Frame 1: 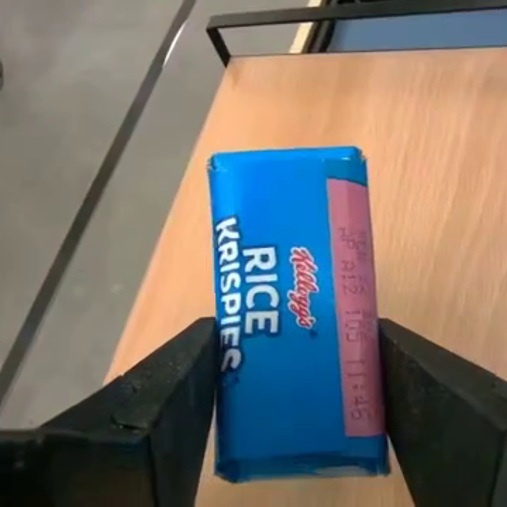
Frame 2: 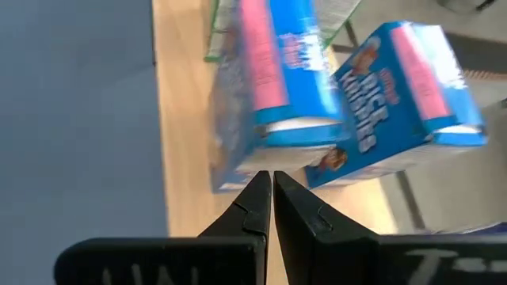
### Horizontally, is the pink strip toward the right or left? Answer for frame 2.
right

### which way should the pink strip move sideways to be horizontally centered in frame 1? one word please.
left

